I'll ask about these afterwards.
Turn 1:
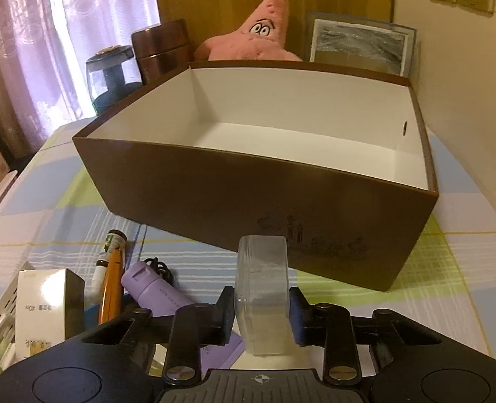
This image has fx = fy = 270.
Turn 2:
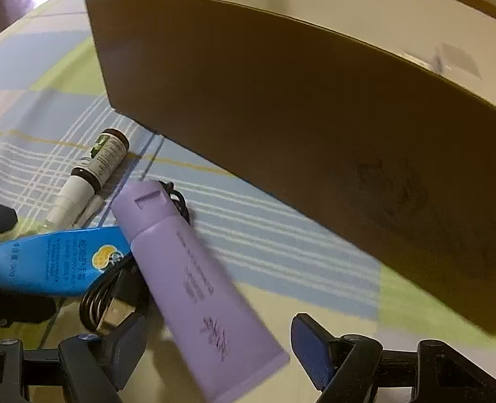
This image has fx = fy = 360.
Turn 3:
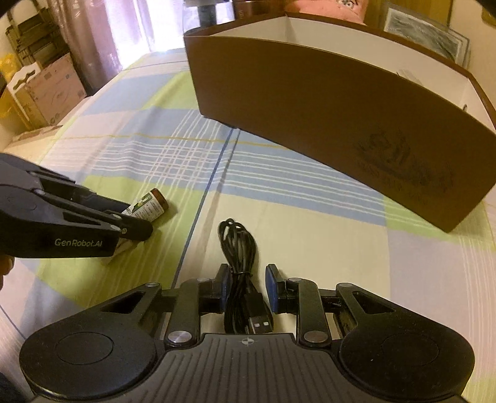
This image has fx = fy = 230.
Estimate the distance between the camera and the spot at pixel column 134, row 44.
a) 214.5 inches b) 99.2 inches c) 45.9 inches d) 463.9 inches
c) 45.9 inches
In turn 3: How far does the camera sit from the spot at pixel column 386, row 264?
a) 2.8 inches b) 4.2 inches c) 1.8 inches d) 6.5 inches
d) 6.5 inches
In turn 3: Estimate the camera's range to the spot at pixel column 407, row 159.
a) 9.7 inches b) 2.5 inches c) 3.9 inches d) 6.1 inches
d) 6.1 inches
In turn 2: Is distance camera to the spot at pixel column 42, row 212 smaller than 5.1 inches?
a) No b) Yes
a) No
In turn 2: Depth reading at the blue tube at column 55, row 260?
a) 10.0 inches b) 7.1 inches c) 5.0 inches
b) 7.1 inches
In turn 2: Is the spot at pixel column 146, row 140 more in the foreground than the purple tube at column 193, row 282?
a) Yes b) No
b) No
